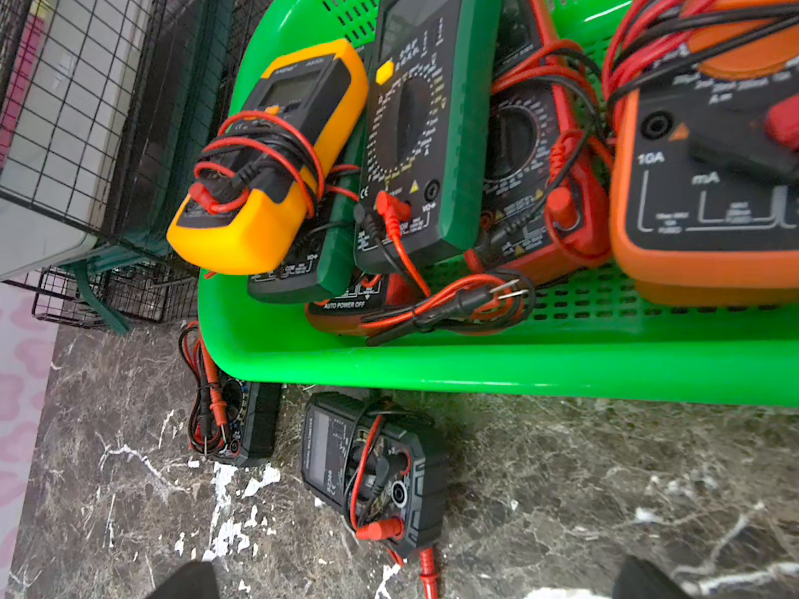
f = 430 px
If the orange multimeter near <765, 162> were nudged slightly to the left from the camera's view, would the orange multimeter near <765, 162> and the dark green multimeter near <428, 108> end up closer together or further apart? closer together
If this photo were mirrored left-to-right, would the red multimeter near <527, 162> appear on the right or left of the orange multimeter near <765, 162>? right
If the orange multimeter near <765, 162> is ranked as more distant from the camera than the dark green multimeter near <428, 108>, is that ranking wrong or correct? wrong
